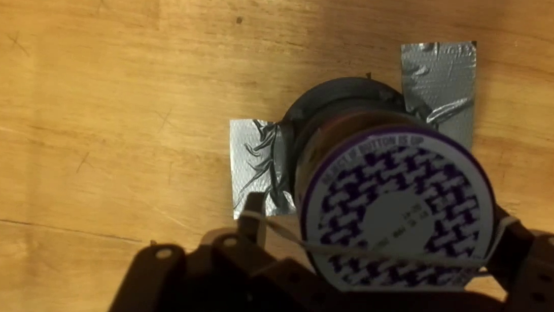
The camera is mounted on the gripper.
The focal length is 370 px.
Determine whether the table seen at (95, 94) is located at a distance greater than 10 cm from the camera.
(a) Yes (b) No
Answer: a
Determine whether the spot at (255, 108) is located at a distance greater than 14 cm from the camera.
(a) No (b) Yes
Answer: b
Determine whether the cup seen at (399, 216) is located at a distance greater than 31 cm from the camera.
(a) Yes (b) No
Answer: b
Determine whether the spot at (0, 246) is located at a distance greater than 40 cm from the camera.
(a) Yes (b) No
Answer: b
Determine whether the spot at (249, 238) is located at a distance greater than 27 cm from the camera.
(a) Yes (b) No
Answer: b
Determine whether the spot at (348, 240) is located at a distance greater than 6.4 cm from the camera.
(a) No (b) Yes
Answer: b
